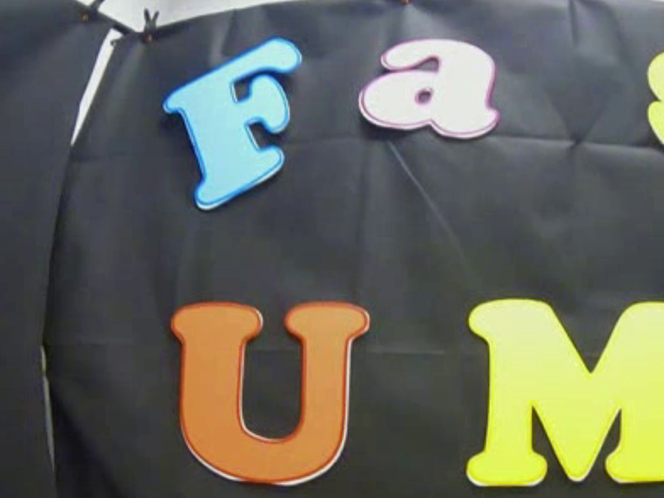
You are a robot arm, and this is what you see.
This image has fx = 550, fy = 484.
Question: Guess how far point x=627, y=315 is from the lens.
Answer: 62.4 cm

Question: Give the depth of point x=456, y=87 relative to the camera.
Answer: 80.6 cm

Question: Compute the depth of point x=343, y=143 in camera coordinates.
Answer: 82.4 cm

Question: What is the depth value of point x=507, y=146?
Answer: 75.3 cm

